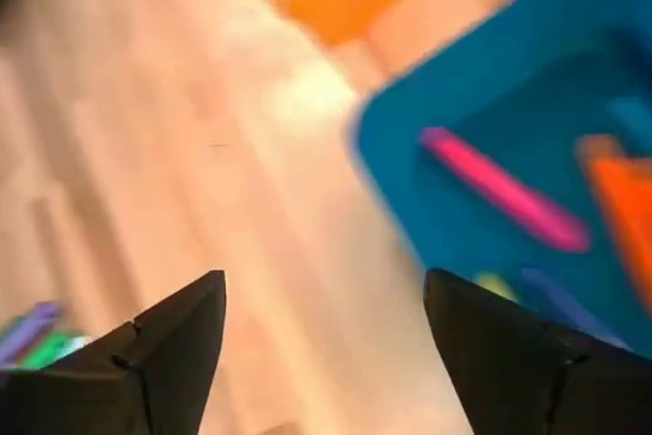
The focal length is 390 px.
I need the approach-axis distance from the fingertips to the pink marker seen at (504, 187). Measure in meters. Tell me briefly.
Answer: Still 0.085 meters.
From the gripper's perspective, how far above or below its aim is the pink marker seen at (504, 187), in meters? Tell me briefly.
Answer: A correction of 0.004 meters up.
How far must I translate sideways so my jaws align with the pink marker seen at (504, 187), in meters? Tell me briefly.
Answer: Around 0.091 meters right.
